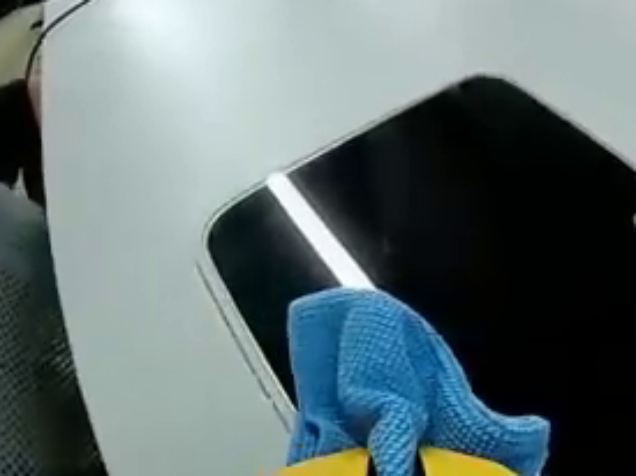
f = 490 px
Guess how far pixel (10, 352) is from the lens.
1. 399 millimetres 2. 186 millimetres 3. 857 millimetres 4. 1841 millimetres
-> 2. 186 millimetres
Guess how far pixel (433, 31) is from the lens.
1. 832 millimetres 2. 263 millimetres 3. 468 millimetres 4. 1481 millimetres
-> 2. 263 millimetres
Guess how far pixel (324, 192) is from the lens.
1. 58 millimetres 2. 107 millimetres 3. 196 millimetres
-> 3. 196 millimetres
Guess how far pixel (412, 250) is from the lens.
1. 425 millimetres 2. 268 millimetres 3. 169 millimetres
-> 3. 169 millimetres
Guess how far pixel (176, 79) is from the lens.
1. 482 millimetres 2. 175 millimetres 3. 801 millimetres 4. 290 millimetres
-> 4. 290 millimetres
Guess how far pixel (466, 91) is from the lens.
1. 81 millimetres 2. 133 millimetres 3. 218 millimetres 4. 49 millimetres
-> 3. 218 millimetres
